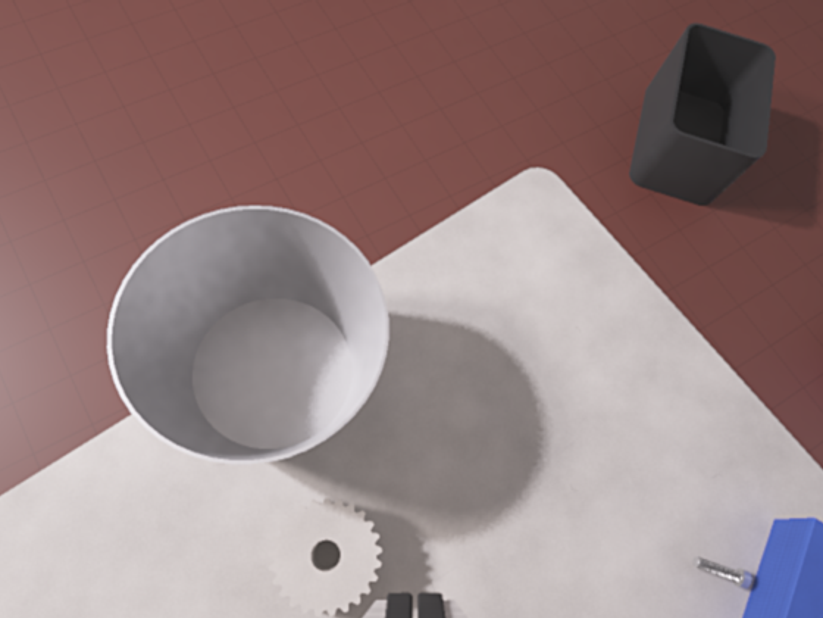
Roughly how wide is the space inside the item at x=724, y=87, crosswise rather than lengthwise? approx. 5.4 centimetres
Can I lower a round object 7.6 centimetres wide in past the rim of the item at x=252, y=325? yes
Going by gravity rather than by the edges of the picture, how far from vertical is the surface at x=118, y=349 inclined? approx. 9 deg
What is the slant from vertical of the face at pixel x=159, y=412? approx. 11 deg
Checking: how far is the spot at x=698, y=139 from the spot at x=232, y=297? approx. 27.5 centimetres
